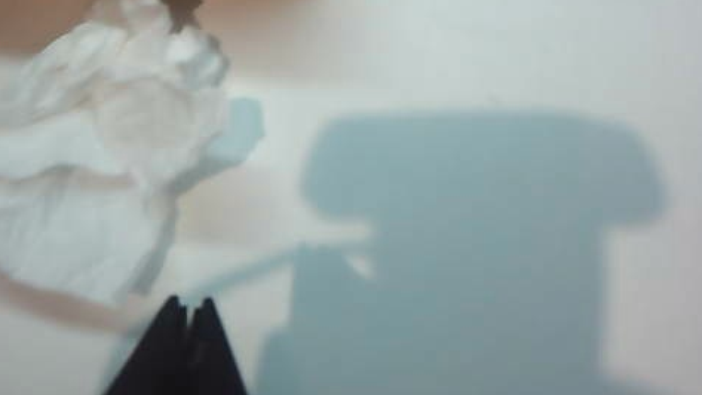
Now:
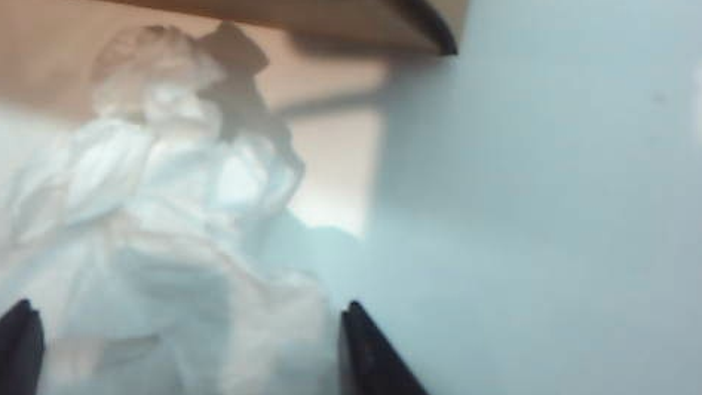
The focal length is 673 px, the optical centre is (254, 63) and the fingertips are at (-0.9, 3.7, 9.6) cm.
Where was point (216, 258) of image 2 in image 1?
[161, 86]
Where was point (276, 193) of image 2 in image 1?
[208, 69]
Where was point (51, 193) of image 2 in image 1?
[57, 73]
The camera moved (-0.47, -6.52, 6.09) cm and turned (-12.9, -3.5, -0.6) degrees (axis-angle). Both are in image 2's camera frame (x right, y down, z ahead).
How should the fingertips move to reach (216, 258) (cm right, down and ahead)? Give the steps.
In image 1: (161, 86)
Lens distortion: small
Without the rotation = (161, 86) rotated by (12.9, 3.5, 0.6) degrees = (202, -68)
Parallax in y = -68 - 258 = -326 px
Pixels from centre = -68 - 63 = -131 px
Depth = (focal length · move down - pixels from centre · move ahead) / parallax = (673 · (-6.52) - (-131) · 6.09) / (-326) = (-4387.96 - (-797.79)) / (-326) = -3590.17 / (-326) = 11.0 cm
Right of the camera = (x - centre x) · depth / focal length = (216 - 254) · 11.0 / 673 = -0.6 cm
Down from the camera = (y - centre y) · depth / focal length = (258 - 63) · 11.0 / 673 = 3.2 cm
From the fingertips = (right, down, depth) - fingertips = (-0.6, 3.2, 11.0) - (-0.9, 3.7, 9.6) = (0.3, -0.5, 1.4) cm
Between the fingers? no
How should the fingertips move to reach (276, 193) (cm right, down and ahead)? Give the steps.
In image 1: (208, 69)
Lens distortion: small
Without the rotation = (208, 69) rotated by (12.9, 3.5, 0.6) degrees = (250, -85)
Parallax in y = -85 - 193 = -278 px
Pixels from centre = -85 - 63 = -148 px
Depth = (focal length · move down - pixels from centre · move ahead) / parallax = (673 · (-6.52) - (-148) · 6.09) / (-278) = (-4387.96 - (-901.32)) / (-278) = -3486.64 / (-278) = 12.5 cm
Right of the camera = (x - centre x) · depth / focal length = (276 - 254) · 12.5 / 673 = 0.4 cm
Down from the camera = (y - centre y) · depth / focal length = (193 - 63) · 12.5 / 673 = 2.4 cm
From the fingertips = (right, down, depth) - fingertips = (0.4, 2.4, 12.5) - (-0.9, 3.7, 9.6) = (1.3, -1.3, 2.9) cm
Between the fingers? no
